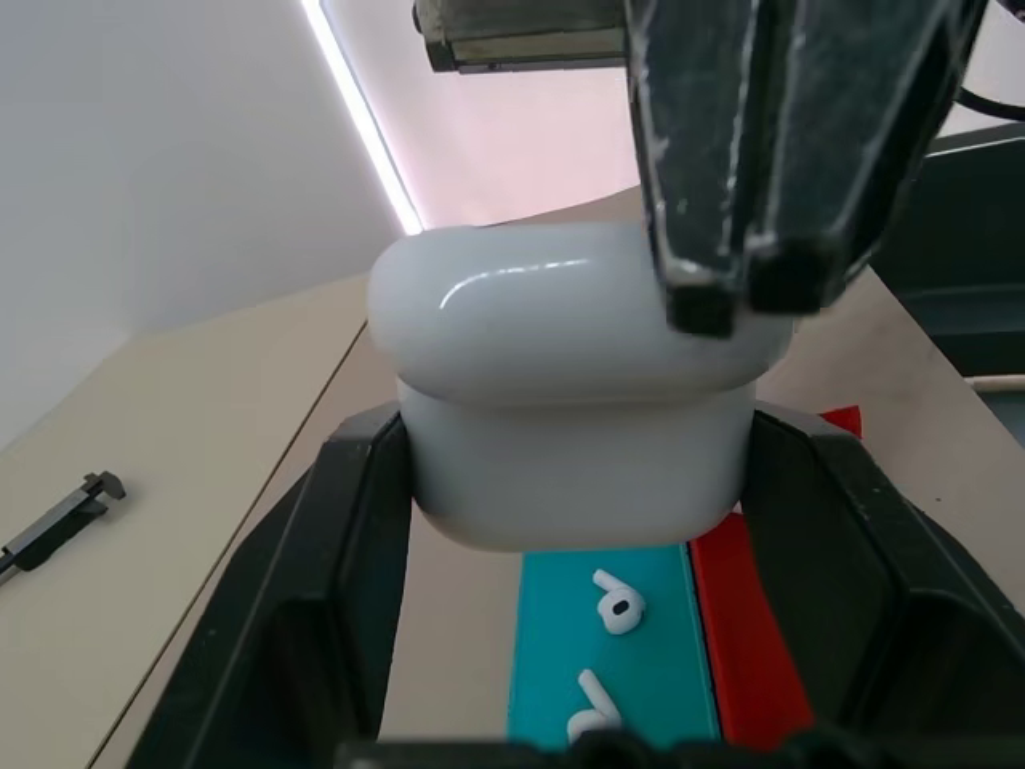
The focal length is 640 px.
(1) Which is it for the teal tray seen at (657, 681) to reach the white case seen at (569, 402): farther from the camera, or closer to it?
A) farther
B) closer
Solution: B
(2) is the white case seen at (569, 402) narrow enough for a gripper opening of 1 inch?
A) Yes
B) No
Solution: B
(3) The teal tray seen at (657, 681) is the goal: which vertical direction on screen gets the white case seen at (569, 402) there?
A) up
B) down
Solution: B
